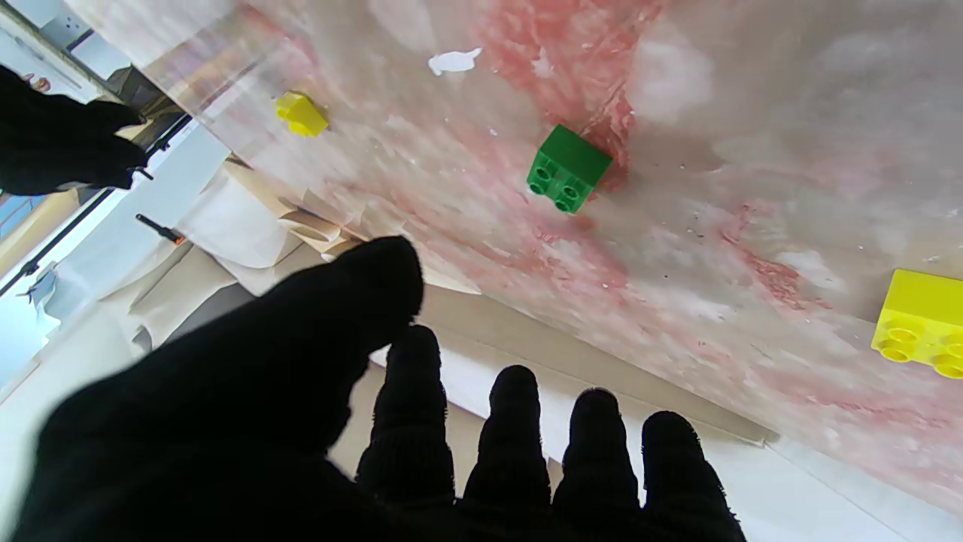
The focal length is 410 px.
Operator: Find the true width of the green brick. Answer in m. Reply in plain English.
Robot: The real width of the green brick is roughly 0.031 metres.
